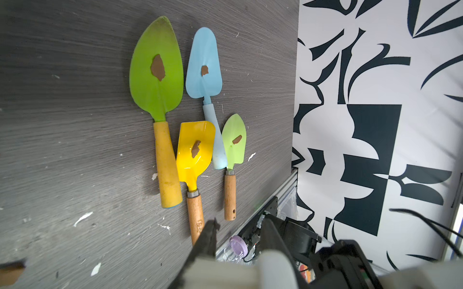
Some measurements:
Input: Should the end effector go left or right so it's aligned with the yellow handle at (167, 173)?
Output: left
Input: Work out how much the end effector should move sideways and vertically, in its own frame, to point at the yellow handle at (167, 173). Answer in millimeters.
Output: left: 83 millimetres, down: 35 millimetres
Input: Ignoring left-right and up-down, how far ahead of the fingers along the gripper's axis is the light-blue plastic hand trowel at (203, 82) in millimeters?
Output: 197 millimetres
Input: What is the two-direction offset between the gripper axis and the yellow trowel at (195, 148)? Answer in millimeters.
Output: left: 61 millimetres, down: 34 millimetres
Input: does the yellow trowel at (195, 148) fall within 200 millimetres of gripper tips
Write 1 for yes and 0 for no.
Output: 1
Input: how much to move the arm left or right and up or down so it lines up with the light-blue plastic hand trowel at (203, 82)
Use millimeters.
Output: left: 50 millimetres, up: 49 millimetres
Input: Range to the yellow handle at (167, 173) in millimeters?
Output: 196 millimetres
